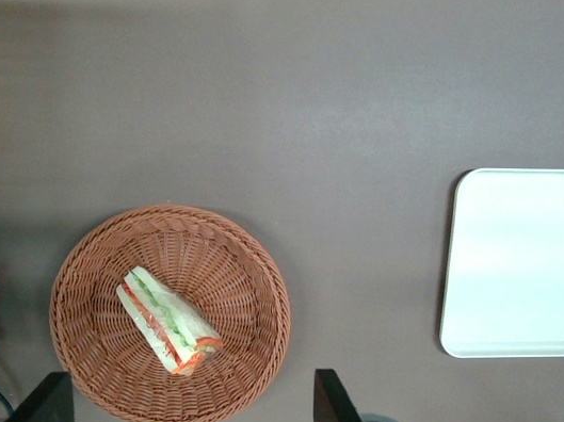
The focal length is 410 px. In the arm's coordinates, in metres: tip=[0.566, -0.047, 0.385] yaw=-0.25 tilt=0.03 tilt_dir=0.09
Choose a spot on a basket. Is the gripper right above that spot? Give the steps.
Basket: at (256, 263)
Spot straight below the gripper: (226, 238)
Gap right in the picture ~ 0.036 m
Gap up in the picture ~ -0.031 m
Picture right, in the arm's axes = (cos(yaw), sin(yaw)) = (cos(-0.25), sin(-0.25)) = (0.969, -0.247)
Picture up, in the arm's axes = (-sin(yaw), cos(yaw)) = (0.247, 0.969)
Move = gap right * picture right + gap up * picture up = 0.036 * (0.969, -0.247) + (-0.031) * (0.247, 0.969) = (0.027, -0.039) m
Goal = tip + move = (0.566, -0.047) + (0.027, -0.039) = (0.593, -0.086) m
Distance to move = sqrt(0.027**2 + (-0.039)**2) = 0.047 m
Lined up (within 0.02 m)? 0.047 >= 0.02, so no
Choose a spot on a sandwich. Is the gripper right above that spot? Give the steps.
Sandwich: at (166, 337)
Spot straight below the gripper: (226, 238)
Gap right in the picture ~ -0.066 m
Gap up in the picture ~ -0.101 m
Picture right, in the arm's axes = (cos(yaw), sin(yaw)) = (cos(-0.25), sin(-0.25)) = (0.969, -0.247)
Picture up, in the arm's axes = (-sin(yaw), cos(yaw)) = (0.247, 0.969)
Move = gap right * picture right + gap up * picture up = -0.066 * (0.969, -0.247) + (-0.101) * (0.247, 0.969) = (-0.089, -0.082) m
Goal = tip + move = (0.566, -0.047) + (-0.089, -0.082) = (0.477, -0.129) m
Distance to move = sqrt((-0.089)**2 + (-0.082)**2) = 0.121 m
Lined up (within 0.02 m)? 0.121 >= 0.02, so no
